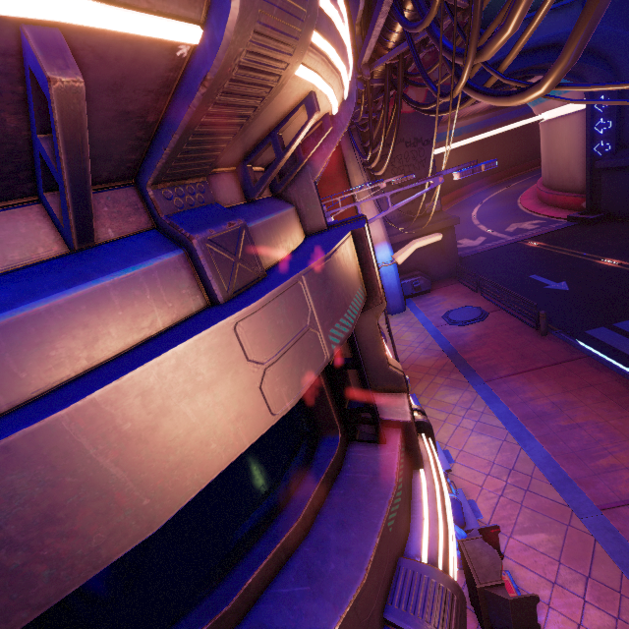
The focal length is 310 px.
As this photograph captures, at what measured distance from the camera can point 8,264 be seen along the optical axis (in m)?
1.31

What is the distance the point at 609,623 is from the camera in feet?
17.7

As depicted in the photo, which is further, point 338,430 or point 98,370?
point 338,430

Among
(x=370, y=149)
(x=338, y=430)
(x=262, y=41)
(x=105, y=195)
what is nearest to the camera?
(x=262, y=41)

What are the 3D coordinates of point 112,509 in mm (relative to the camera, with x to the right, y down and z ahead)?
(-777, 751, 1210)

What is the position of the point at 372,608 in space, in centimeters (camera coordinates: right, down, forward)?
(46, 234, 250)

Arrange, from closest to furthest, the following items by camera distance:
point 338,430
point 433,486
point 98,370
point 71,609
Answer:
point 98,370 < point 71,609 < point 338,430 < point 433,486

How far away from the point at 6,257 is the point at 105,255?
0.35 meters

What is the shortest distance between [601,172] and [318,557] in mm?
31802

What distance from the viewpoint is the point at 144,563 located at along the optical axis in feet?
6.65

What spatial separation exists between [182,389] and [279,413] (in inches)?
22.8

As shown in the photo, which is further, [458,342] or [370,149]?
[458,342]

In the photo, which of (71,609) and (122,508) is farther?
(71,609)

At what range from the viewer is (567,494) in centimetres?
738

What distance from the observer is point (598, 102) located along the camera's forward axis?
3.56 m

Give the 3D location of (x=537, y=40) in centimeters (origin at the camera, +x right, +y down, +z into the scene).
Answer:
(1260, -1549, 1780)

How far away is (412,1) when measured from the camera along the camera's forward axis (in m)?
6.16

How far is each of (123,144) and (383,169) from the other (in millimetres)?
14703

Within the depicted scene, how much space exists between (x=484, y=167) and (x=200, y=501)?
649 centimetres

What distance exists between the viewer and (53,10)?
782mm

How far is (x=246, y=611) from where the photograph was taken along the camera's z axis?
2297 mm

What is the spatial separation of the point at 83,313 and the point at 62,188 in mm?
512

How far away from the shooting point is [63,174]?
1.07 meters
